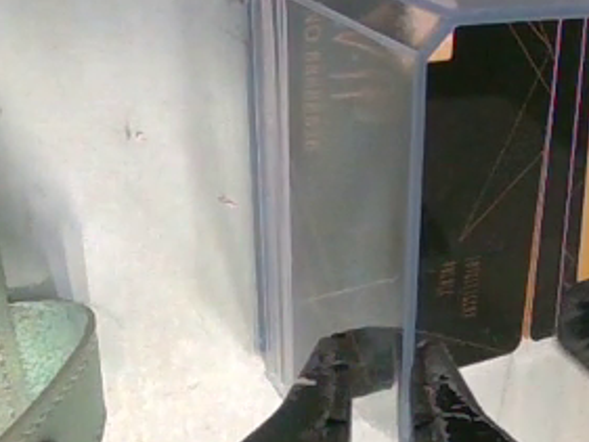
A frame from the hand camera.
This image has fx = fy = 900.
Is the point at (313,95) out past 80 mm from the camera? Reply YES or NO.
YES.
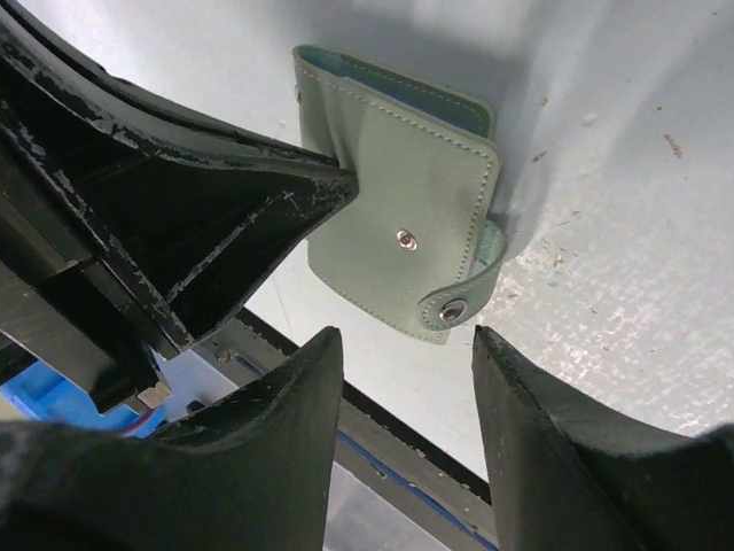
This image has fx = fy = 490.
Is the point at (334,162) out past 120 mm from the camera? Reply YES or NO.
YES.
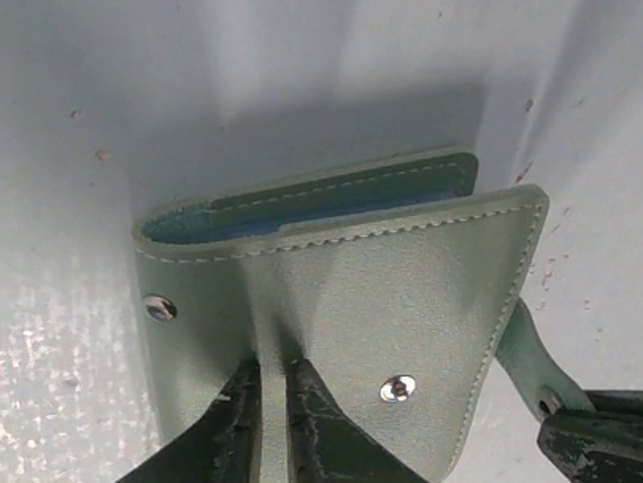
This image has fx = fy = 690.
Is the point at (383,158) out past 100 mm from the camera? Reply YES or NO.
YES.
